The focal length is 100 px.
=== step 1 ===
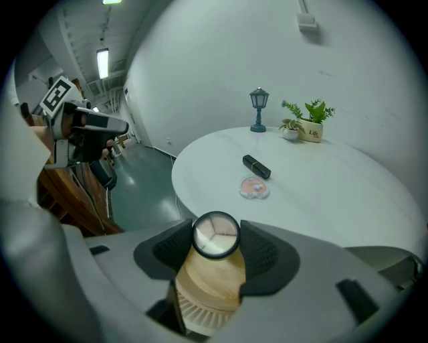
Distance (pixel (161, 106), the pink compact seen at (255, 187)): 163.8 cm
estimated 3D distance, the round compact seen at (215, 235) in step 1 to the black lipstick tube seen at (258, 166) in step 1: 15.9 cm
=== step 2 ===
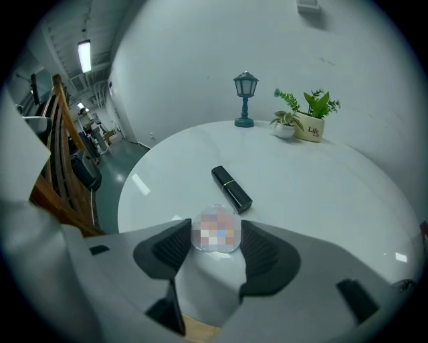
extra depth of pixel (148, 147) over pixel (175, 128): 91.8 cm
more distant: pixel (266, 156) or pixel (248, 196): pixel (266, 156)
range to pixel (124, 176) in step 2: 138.5 cm
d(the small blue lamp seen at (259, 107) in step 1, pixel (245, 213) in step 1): 43.2 cm
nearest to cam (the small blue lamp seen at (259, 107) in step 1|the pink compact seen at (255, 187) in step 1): the pink compact
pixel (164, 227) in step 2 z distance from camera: 8.4 cm
